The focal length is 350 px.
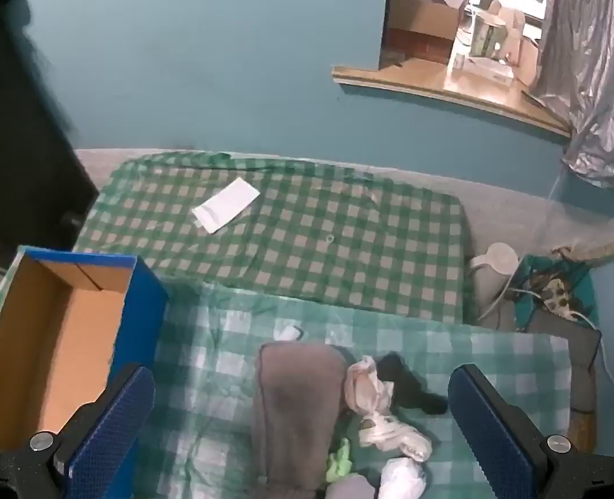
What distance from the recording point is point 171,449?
1.231 ft

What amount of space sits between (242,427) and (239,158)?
0.837 meters

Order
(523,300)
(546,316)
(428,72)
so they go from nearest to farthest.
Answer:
(428,72) < (546,316) < (523,300)

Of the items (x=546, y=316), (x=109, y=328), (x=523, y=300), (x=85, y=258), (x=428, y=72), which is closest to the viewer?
(x=85, y=258)

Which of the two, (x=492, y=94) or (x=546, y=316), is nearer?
(x=492, y=94)

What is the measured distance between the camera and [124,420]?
8.3cm

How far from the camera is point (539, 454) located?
60mm

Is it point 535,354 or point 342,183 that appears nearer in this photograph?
point 535,354

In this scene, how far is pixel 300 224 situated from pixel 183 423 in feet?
2.186

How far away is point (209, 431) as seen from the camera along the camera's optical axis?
1.284 feet

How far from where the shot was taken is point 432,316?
817 mm

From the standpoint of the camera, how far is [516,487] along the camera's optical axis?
0.060 m

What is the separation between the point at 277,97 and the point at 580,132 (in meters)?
0.745

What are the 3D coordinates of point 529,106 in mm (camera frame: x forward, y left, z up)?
(714, -563, 370)

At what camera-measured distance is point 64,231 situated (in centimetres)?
117.9

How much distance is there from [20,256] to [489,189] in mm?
1222

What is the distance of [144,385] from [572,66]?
0.862m

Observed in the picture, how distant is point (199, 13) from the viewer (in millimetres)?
674

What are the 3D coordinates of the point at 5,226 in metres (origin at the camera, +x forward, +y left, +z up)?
(0.863, 1.005, 0.092)

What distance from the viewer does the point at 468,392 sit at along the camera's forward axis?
0.095 meters

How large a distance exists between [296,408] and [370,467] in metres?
0.123

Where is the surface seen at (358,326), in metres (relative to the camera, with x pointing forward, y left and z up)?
(0.469, -0.070, -0.103)

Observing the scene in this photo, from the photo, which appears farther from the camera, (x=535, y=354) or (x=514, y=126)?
(x=514, y=126)
